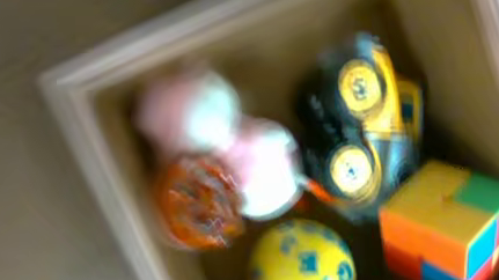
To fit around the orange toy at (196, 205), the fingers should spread 4.6 cm.
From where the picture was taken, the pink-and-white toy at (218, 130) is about 21.1 cm away.
